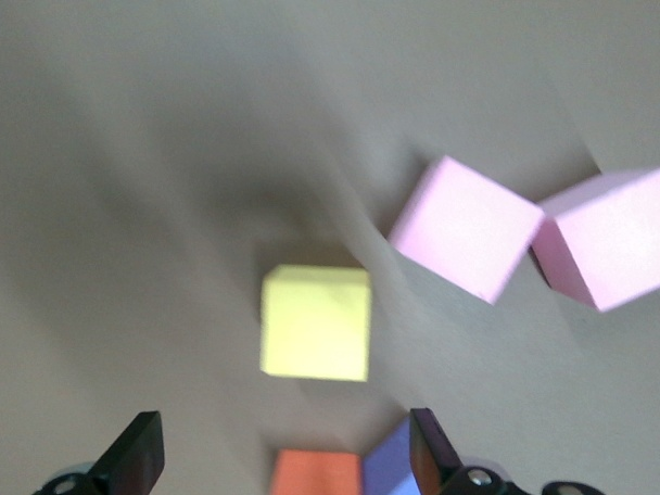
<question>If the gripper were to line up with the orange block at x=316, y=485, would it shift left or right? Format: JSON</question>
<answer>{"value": "right"}</answer>
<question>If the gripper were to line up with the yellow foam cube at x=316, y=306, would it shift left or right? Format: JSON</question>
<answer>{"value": "right"}</answer>
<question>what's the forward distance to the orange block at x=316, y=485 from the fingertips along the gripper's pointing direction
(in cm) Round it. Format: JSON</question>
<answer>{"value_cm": 10}</answer>
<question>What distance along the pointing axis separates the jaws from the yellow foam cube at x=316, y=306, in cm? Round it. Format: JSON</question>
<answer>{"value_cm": 8}</answer>
